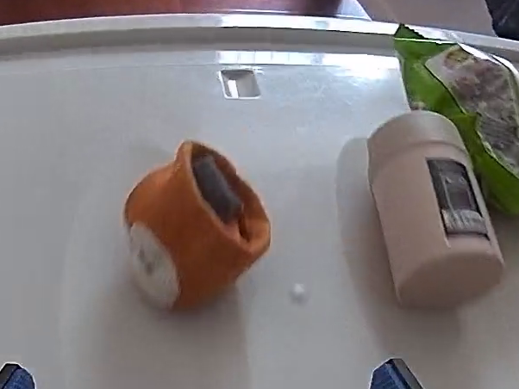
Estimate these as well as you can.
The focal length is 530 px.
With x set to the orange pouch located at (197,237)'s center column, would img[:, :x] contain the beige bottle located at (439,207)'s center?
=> No.
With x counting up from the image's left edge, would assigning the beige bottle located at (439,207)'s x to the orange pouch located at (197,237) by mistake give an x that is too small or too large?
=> Too large.
